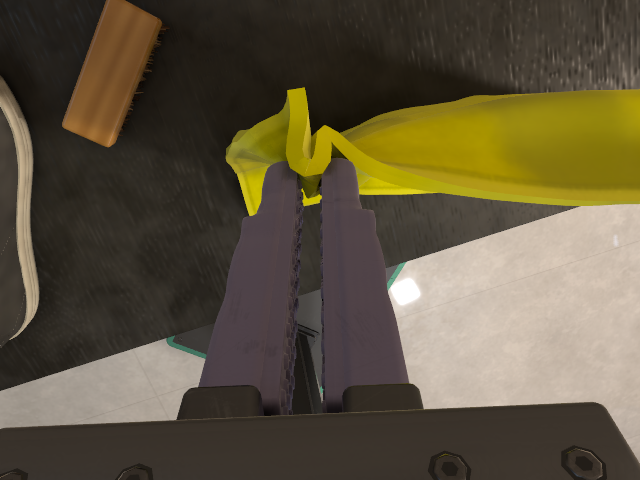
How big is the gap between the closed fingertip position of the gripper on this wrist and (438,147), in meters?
0.055

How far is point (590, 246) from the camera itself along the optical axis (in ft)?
4.668

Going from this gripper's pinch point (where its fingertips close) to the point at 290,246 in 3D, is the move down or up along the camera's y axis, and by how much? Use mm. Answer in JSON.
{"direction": "down", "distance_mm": 22}

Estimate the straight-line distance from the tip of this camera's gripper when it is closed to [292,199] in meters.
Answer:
0.030

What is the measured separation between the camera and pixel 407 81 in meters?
0.460

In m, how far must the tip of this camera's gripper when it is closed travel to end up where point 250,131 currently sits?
0.029

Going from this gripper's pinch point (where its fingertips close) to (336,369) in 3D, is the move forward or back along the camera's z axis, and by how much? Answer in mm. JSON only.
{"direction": "back", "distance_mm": 84}

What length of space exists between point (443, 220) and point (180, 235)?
0.276 meters

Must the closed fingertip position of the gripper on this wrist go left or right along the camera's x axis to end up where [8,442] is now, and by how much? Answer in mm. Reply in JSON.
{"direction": "left", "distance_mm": 37}

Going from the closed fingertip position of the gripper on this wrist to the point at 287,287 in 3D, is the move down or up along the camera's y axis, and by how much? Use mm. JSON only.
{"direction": "down", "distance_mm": 30}

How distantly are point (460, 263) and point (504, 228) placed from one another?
0.871 meters

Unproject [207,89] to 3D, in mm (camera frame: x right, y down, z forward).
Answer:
(-102, -137, 436)

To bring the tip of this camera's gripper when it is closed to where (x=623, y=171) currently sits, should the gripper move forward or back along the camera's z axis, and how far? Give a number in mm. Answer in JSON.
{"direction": "forward", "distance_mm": 36}

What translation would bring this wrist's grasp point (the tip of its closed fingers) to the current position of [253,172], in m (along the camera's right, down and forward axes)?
(-0.058, -0.042, 0.275)

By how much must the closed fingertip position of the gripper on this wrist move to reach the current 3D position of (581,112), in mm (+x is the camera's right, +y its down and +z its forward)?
(114, -34, 37)

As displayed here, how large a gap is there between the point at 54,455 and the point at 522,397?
176.6cm

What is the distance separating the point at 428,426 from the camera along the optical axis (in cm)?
6.0

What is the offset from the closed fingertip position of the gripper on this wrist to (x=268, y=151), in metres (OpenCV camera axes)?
(-0.015, -0.011, 0.004)

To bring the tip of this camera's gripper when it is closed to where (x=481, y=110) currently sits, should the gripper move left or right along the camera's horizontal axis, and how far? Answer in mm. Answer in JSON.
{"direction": "right", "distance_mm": 69}

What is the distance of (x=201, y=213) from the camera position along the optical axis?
0.477 m
